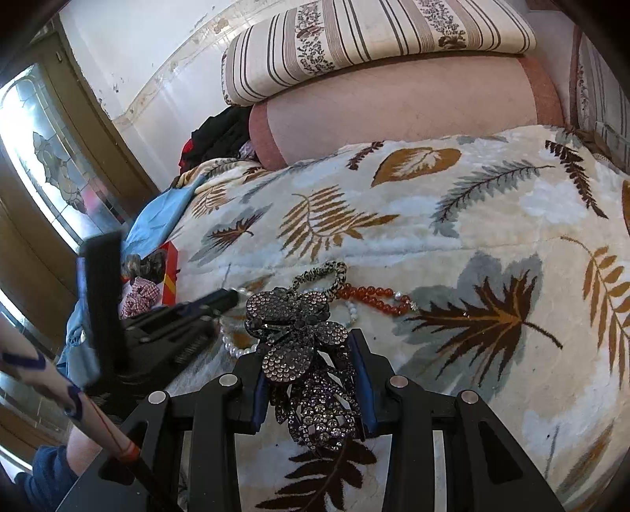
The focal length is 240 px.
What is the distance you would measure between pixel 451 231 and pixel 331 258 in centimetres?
13.1

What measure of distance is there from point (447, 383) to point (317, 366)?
4.23 inches

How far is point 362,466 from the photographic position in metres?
0.117

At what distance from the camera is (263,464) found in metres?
0.136

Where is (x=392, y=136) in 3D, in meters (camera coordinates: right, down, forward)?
(0.173, -0.286, 0.433)

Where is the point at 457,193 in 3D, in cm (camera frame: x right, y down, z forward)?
(17.9, -9.6, 24.5)

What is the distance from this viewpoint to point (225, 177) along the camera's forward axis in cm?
60.6

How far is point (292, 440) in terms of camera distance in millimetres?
146

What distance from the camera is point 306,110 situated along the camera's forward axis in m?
0.463

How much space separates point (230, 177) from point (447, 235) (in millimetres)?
572

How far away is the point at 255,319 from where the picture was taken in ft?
0.399

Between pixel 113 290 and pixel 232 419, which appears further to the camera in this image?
pixel 113 290

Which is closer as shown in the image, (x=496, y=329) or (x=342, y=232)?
(x=496, y=329)

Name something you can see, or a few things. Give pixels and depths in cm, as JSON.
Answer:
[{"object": "leaf-patterned blanket", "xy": [453, 221], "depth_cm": 22.2}]

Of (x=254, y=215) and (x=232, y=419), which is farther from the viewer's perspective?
(x=254, y=215)

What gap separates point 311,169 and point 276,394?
442mm

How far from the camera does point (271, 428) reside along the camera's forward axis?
0.158m

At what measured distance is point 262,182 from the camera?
1.670ft
